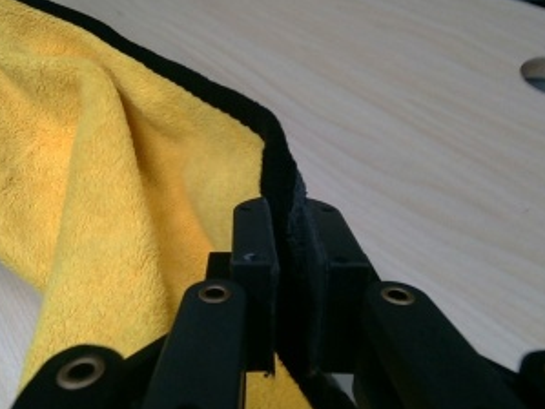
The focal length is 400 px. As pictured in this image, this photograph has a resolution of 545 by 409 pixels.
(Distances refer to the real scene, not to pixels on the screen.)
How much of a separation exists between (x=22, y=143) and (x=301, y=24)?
0.796 ft

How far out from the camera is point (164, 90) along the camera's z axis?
215 mm

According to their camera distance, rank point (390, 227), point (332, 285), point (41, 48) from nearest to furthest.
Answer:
point (332, 285) → point (390, 227) → point (41, 48)

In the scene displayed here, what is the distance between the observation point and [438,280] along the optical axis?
0.668 ft

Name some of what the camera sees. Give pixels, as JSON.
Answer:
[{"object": "hem", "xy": [277, 168]}]

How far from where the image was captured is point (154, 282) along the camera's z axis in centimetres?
16.1

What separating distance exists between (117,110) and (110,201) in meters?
0.06

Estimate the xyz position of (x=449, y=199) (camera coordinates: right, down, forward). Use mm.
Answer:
(100, -3, 233)

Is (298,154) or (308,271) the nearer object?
(308,271)

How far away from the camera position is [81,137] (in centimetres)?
20.8

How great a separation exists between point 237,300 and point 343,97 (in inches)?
9.57

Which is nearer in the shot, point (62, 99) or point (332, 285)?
point (332, 285)

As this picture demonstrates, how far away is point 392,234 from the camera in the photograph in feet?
0.72

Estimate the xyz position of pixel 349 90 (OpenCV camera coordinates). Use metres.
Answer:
(0.055, -0.083, 0.292)

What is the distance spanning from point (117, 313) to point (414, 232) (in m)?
0.16

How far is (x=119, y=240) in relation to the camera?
172 mm

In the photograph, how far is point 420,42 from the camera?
32.5cm

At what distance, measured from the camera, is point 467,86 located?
0.959ft
